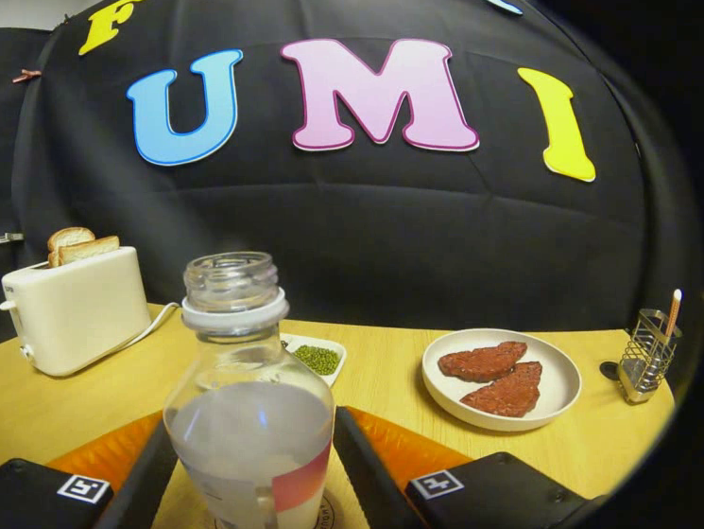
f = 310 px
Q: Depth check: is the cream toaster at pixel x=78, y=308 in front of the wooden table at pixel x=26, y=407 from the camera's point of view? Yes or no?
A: no
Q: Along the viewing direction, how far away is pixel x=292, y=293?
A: 57.7 centimeters
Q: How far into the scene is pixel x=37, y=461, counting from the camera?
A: 9.7 centimeters
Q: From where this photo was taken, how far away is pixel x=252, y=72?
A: 49.5 centimeters
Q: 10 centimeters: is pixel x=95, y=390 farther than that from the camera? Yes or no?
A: yes
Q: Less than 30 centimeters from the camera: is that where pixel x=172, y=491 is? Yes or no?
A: yes
